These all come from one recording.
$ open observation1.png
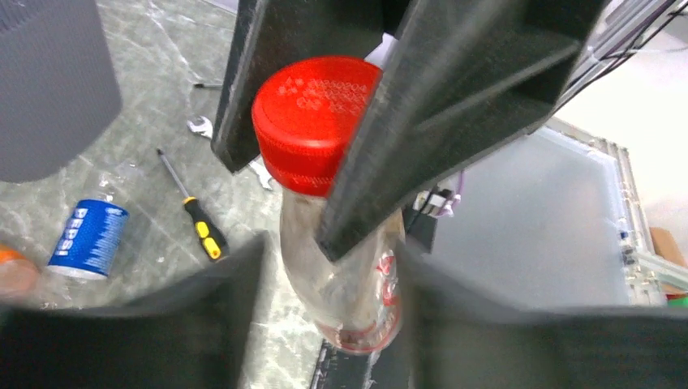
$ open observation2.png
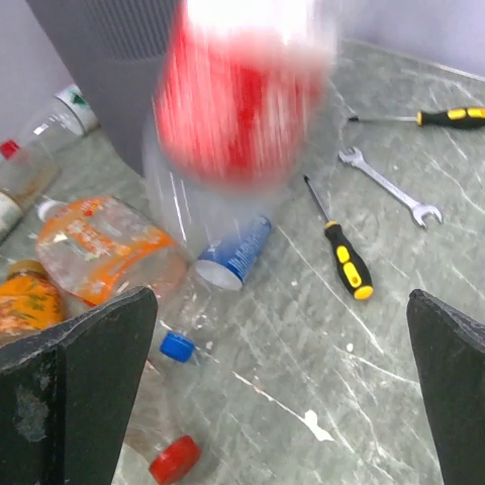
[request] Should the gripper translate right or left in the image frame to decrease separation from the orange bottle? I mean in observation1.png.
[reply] left
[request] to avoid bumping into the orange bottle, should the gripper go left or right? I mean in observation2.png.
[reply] right
